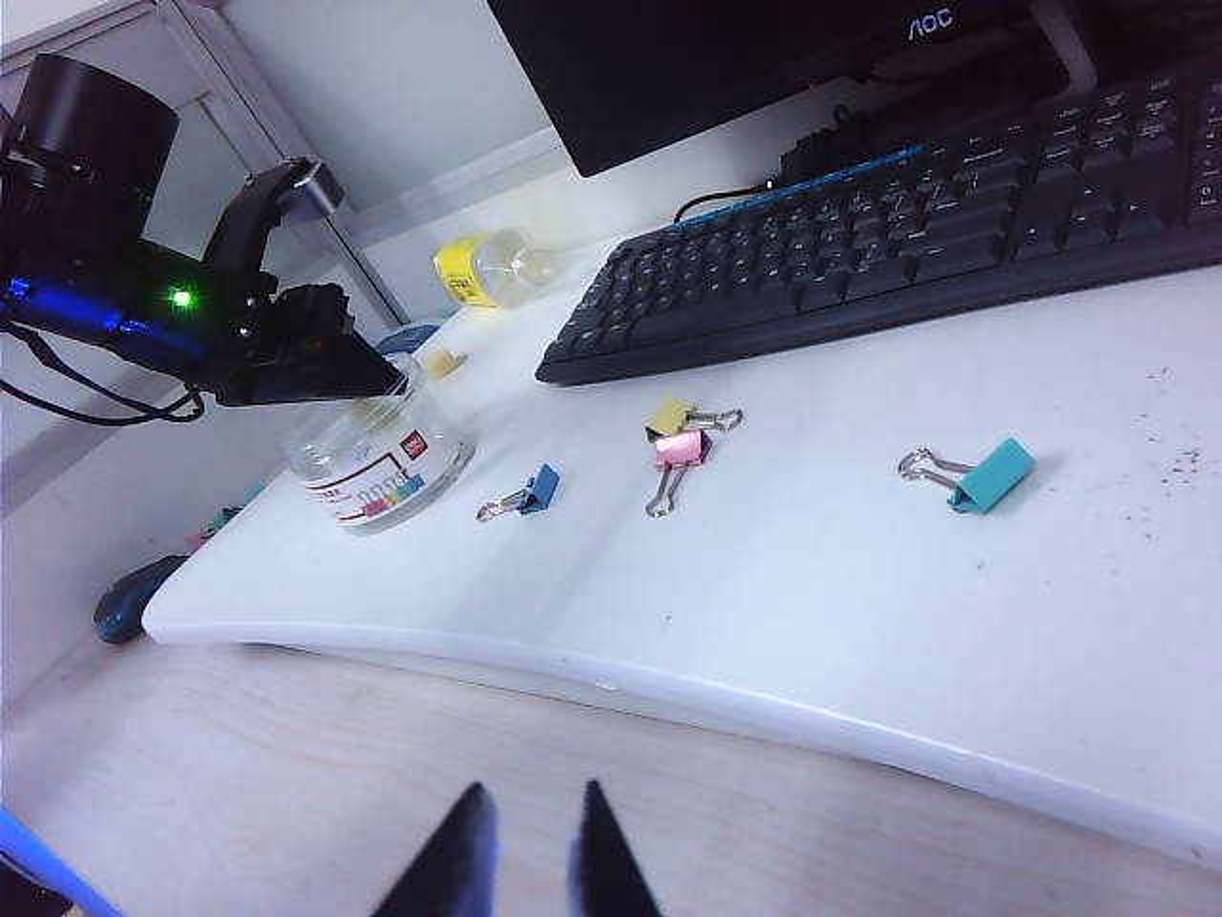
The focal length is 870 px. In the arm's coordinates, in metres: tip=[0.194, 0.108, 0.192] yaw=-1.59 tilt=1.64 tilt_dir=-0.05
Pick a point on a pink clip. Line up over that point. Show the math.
Pink clip: at (680, 451)
Where the gripper would land: below the picture
Gap right in the picture: about -0.021 m
Gap up in the picture: about 0.291 m
Picture right, in the arm's axes = (cos(yaw), sin(yaw)) = (cos(-1.59), sin(-1.59)) = (-0.019, -1.000)
Picture up, in the arm's axes = (-sin(yaw), cos(yaw)) = (1.000, -0.019)
Move = gap right * picture right + gap up * picture up = -0.021 * (-0.019, -1.000) + 0.291 * (1.000, -0.019) = (0.291, 0.015) m
Target = tip + move = (0.194, 0.108) + (0.291, 0.015) = (0.485, 0.123) m
Length of the move = sqrt(0.291^2 + 0.015^2) = 0.291 m
Already lined up (within 0.02 m)? 0.291 >= 0.02, so no
